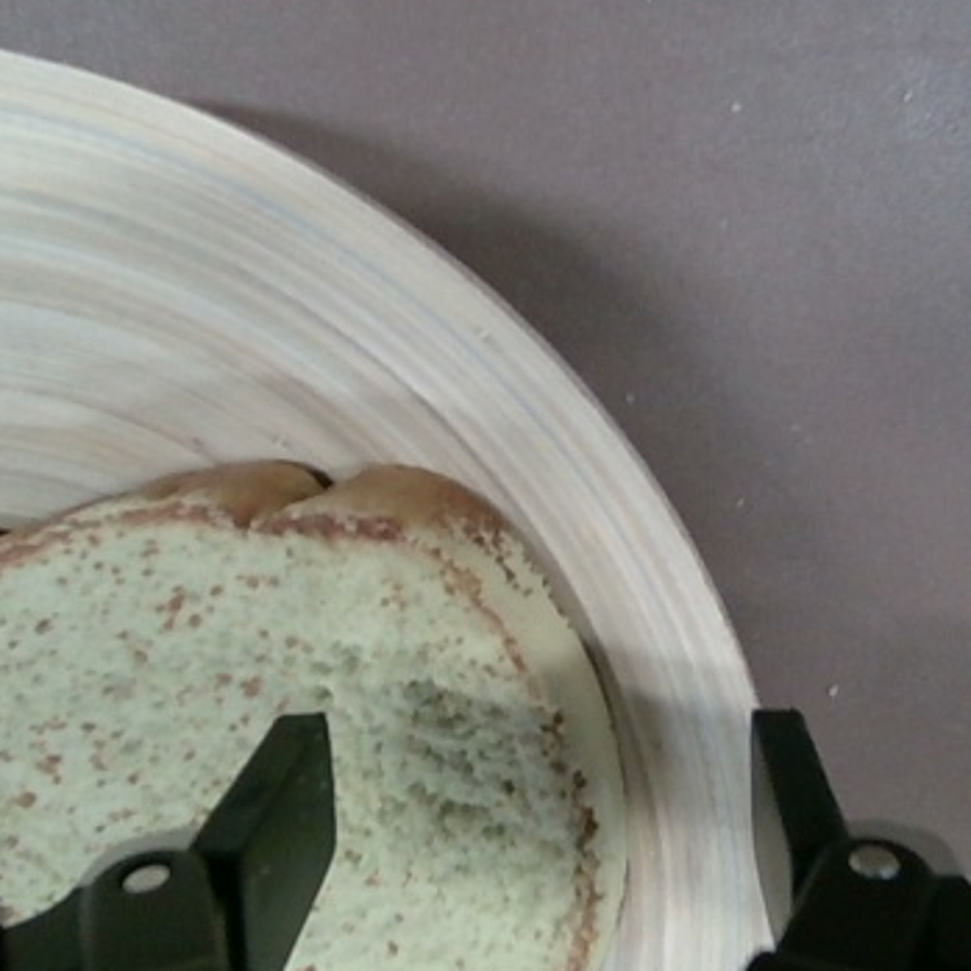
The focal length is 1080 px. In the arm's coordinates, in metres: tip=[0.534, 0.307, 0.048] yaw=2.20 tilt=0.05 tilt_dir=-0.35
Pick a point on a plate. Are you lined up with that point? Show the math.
Plate: pixel (20, 290)
Where the gripper would land: (541, 747)
Offset right in the image ≈ -0.085 m
Offset up in the image ≈ 0.070 m
Image right, in the arm's axes = (cos(yaw), sin(yaw)) = (cos(2.20), sin(2.20)) = (-0.589, 0.808)
Image up, in the arm's axes = (-sin(yaw), cos(yaw)) = (-0.808, -0.589)
Move = offset right · image right + offset up · image up = -0.085 · (-0.589, 0.808) + 0.070 · (-0.808, -0.589) = (-0.006, -0.110) m
Target = tip + move = (0.534, 0.307) + (-0.006, -0.110) = (0.528, 0.197) m
Length of the move = √((-0.006)² + (-0.110)²) = 0.110 m
Lined up (within 0.02 m)? 0.110 ≥ 0.02, so no
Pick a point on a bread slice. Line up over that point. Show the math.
Bread slice: pixel (1, 708)
Where the gripper would land: (541, 747)
Offset right in the image ≈ -0.089 m
Offset up in the image ≈ 0.003 m
Image right, in the arm's axes = (cos(yaw), sin(yaw)) = (cos(2.20), sin(2.20)) = (-0.589, 0.808)
Image up, in the arm's axes = (-sin(yaw), cos(yaw)) = (-0.808, -0.589)
Move = offset right · image right + offset up · image up = -0.089 · (-0.589, 0.808) + 0.003 · (-0.808, -0.589) = (0.050, -0.074) m
Target = tip + move = (0.534, 0.307) + (0.050, -0.074) = (0.584, 0.233) m
Length of the move = √(0.050² + (-0.074)²) = 0.089 m
Already lined up (within 0.02 m)? 0.089 ≥ 0.02, so no
